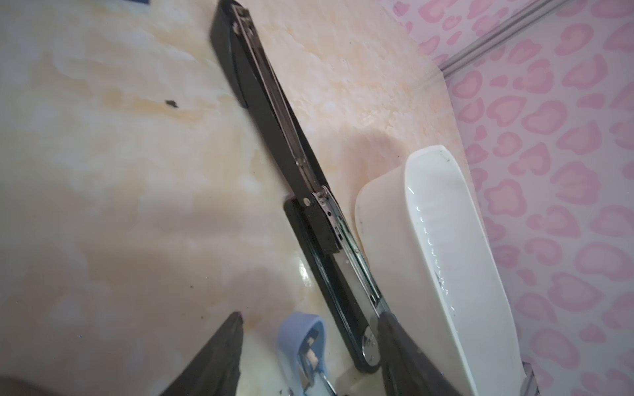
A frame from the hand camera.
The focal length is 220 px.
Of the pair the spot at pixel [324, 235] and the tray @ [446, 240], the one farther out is the tray @ [446, 240].
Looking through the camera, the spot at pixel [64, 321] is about 4 inches away.
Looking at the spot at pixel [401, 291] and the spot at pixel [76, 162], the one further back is the spot at pixel [401, 291].
